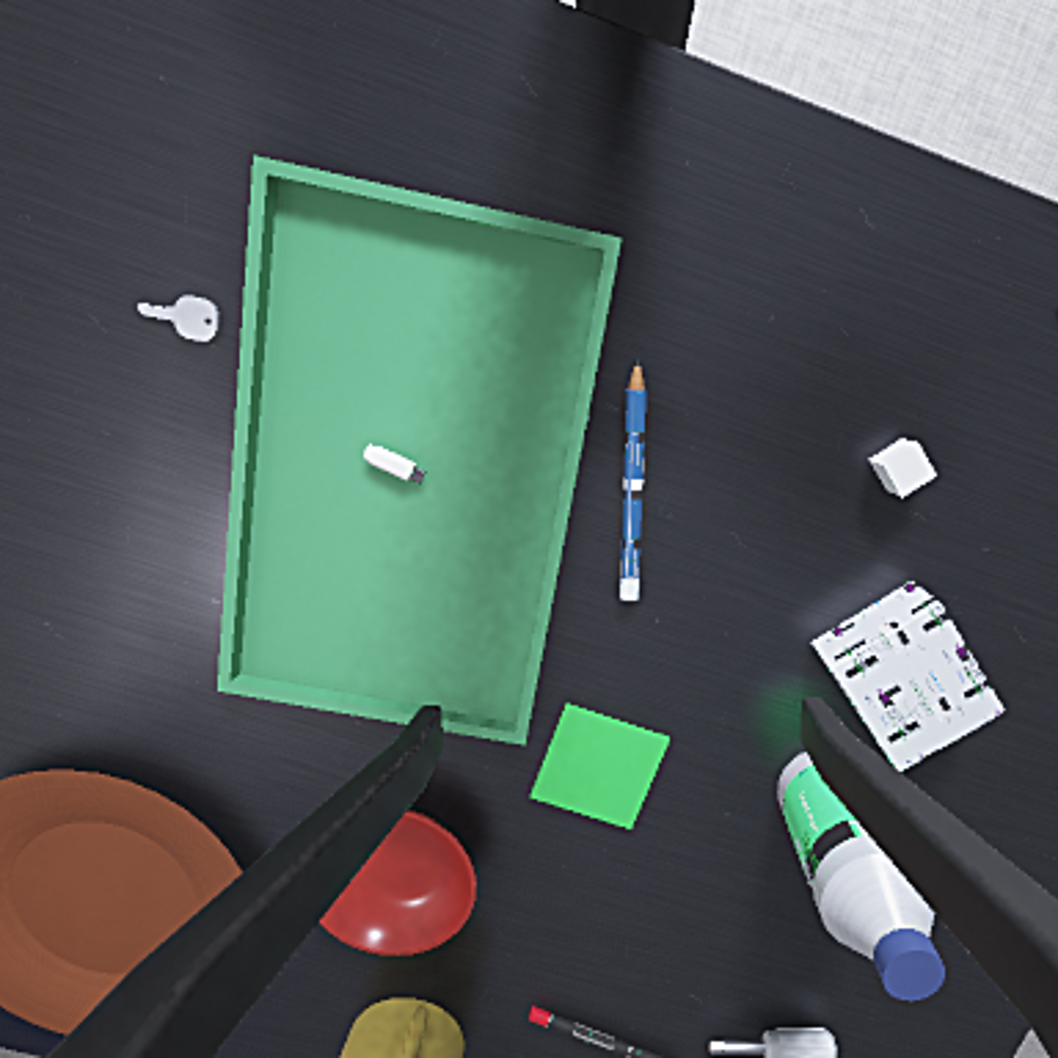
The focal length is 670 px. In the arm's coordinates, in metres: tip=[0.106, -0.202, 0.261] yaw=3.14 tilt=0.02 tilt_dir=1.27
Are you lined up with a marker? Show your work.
Marker: pixel (632, 486)
Spot straight below the gripper: (620, 496)
Gap right in the picture ≈ 0.007 m
Gap up in the picture ≈ 0.008 m
Picture right, in the arm's axes = (cos(yaw), sin(yaw)) = (cos(3.14), sin(3.14)) = (-1.000, 0.002)
Picture up, in the arm's axes = (-sin(yaw), cos(yaw)) = (-0.002, -1.000)
Move = gap right × picture right + gap up × picture up = 0.007 × (-1.000, 0.002) + 0.008 × (-0.002, -1.000) = (-0.007, -0.008) m
Target = tip + move = (0.106, -0.202) + (-0.007, -0.008) = (0.099, -0.210) m
Length of the move = √((-0.007)² + (-0.008)²) = 0.011 m
Lined up (within 0.02 m)? 0.011 < 0.02, so yes
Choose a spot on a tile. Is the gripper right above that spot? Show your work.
Tile: pixel (599, 767)
Spot straight below the gripper: (620, 496)
Gap right in the picture ≈ -0.019 m
Gap up in the picture ≈ -0.187 m
Picture right, in the arm's axes = (cos(yaw), sin(yaw)) = (cos(3.14), sin(3.14)) = (-1.000, 0.002)
Picture up, in the arm's axes = (-sin(yaw), cos(yaw)) = (-0.002, -1.000)
Move = gap right × picture right + gap up × picture up = -0.019 × (-1.000, 0.002) + (-0.187) × (-0.002, -1.000) = (0.019, 0.187) m
Target = tip + move = (0.106, -0.202) + (0.019, 0.187) = (0.125, -0.015) m
Length of the move = √(0.019² + 0.187²) = 0.188 m
Lined up (within 0.02 m)? 0.188 ≥ 0.02, so no
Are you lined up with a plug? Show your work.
Plug: pixel (392, 464)
Spot straight below the gripper: (620, 496)
Gap right in the picture ≈ -0.135 m
Gap up in the picture ≈ 0.025 m
Picture right, in the arm's axes = (cos(yaw), sin(yaw)) = (cos(3.14), sin(3.14)) = (-1.000, 0.002)
Picture up, in the arm's axes = (-sin(yaw), cos(yaw)) = (-0.002, -1.000)
Move = gap right × picture right + gap up × picture up = -0.135 × (-1.000, 0.002) + 0.025 × (-0.002, -1.000) = (0.135, -0.025) m
Target = tip + move = (0.106, -0.202) + (0.135, -0.025) = (0.241, -0.227) m
Length of the move = √(0.135² + (-0.025)²) = 0.137 m
Lined up (within 0.02 m)? 0.137 ≥ 0.02, so no
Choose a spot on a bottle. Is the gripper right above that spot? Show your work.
Bottle: pixel (858, 885)
Spot straight below the gripper: (620, 496)
Gap right in the picture ≈ 0.121 m
Gap up in the picture ≈ -0.189 m
Picture right, in the arm's axes = (cos(yaw), sin(yaw)) = (cos(3.14), sin(3.14)) = (-1.000, 0.002)
Picture up, in the arm's axes = (-sin(yaw), cos(yaw)) = (-0.002, -1.000)
Move = gap right × picture right + gap up × picture up = 0.121 × (-1.000, 0.002) + (-0.189) × (-0.002, -1.000) = (-0.121, 0.189) m
Target = tip + move = (0.106, -0.202) + (-0.121, 0.189) = (-0.015, -0.013) m
Length of the move = √((-0.121)² + 0.189²) = 0.224 m
Lined up (within 0.02 m)? 0.224 ≥ 0.02, so no
